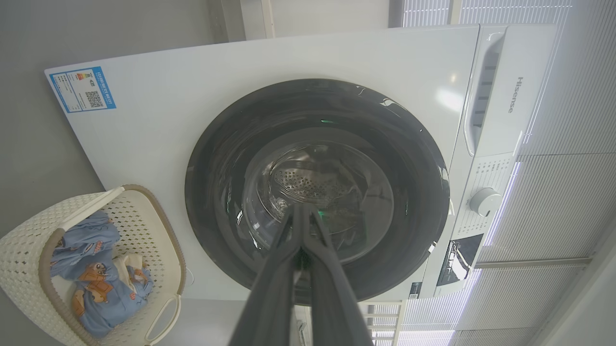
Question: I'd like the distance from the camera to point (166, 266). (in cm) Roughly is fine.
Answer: approx. 56 centimetres

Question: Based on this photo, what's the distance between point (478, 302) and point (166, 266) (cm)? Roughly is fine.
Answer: approx. 271 centimetres

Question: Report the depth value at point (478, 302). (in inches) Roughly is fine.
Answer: approx. 86 inches

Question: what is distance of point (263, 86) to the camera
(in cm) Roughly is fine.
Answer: approx. 37 centimetres

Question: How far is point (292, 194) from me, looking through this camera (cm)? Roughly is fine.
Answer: approx. 53 centimetres

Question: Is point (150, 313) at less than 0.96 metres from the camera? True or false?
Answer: true

